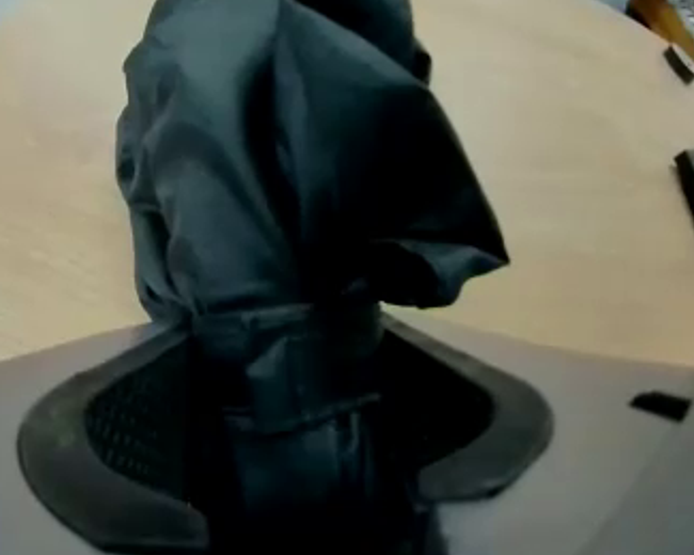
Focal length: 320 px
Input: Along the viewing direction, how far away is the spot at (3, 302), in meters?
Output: Approximately 0.100 m.
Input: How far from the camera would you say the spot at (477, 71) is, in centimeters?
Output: I'd estimate 16.8 cm.
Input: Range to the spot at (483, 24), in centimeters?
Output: Roughly 18.2 cm from the viewpoint.
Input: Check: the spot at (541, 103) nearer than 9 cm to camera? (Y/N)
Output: N
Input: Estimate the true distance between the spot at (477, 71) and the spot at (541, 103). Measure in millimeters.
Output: It's about 48 mm.
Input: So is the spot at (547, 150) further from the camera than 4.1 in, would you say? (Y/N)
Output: Y
